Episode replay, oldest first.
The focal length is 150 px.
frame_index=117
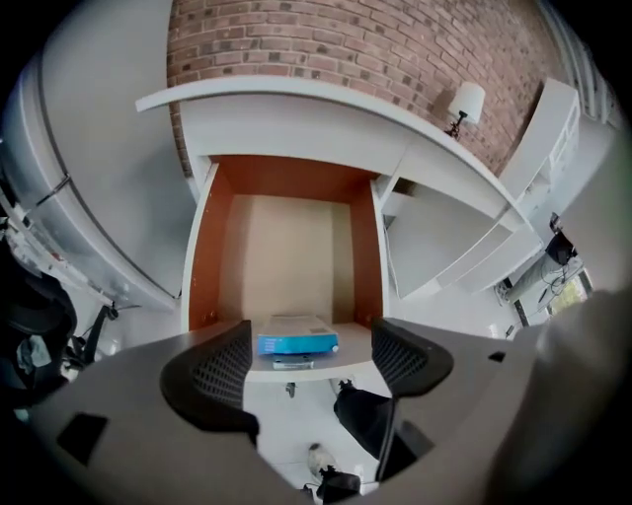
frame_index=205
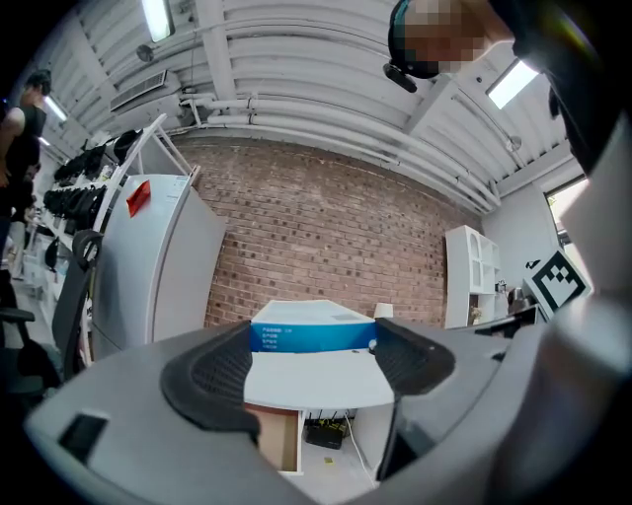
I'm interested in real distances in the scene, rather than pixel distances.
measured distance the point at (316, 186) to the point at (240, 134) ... 1.099 metres
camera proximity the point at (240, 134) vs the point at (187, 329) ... The point at (187, 329)
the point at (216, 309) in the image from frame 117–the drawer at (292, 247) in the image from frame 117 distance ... 0.190 metres
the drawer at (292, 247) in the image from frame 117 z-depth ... 0.300 metres
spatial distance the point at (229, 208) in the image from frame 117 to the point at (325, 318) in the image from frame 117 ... 0.302 metres
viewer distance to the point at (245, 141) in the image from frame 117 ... 0.148 metres
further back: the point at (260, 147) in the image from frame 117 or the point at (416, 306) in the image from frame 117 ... The point at (416, 306) in the image from frame 117
